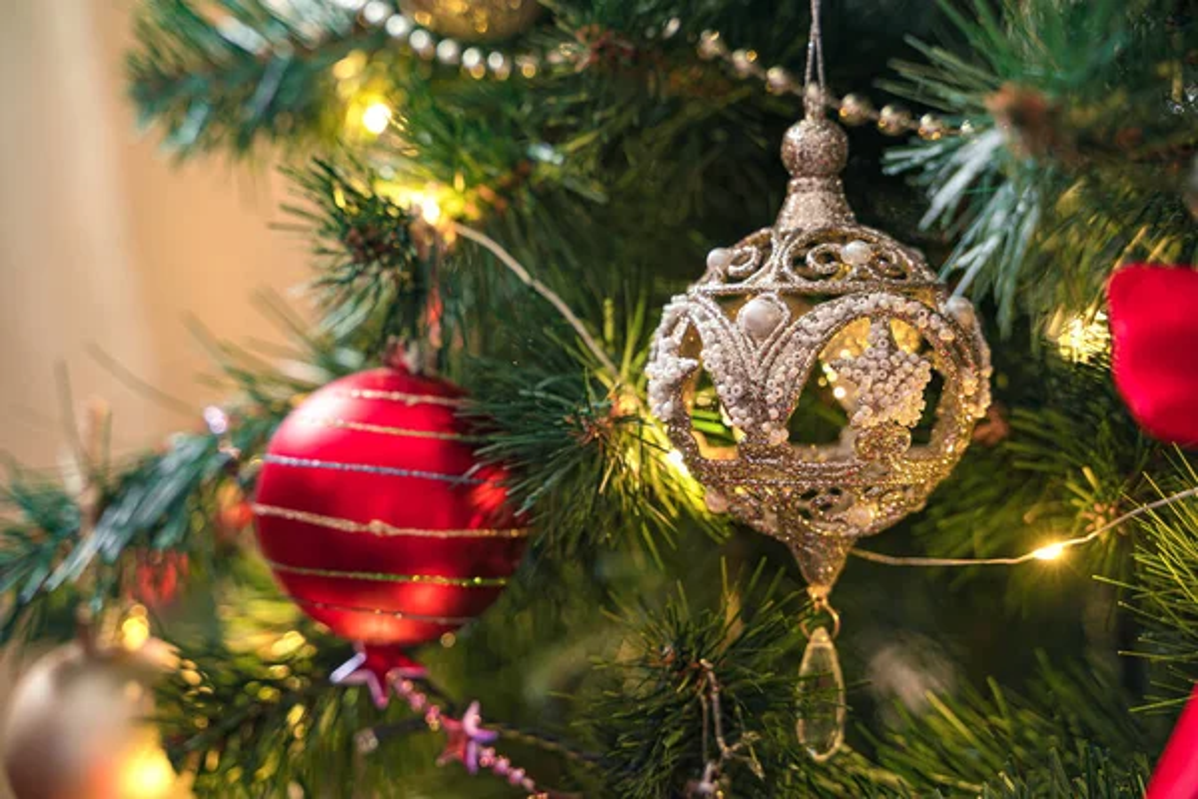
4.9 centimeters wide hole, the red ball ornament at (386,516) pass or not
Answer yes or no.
no

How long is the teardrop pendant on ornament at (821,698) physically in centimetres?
3.2 centimeters

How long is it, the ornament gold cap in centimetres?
2.6 centimeters

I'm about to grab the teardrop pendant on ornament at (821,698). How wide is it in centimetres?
1.0 centimeters

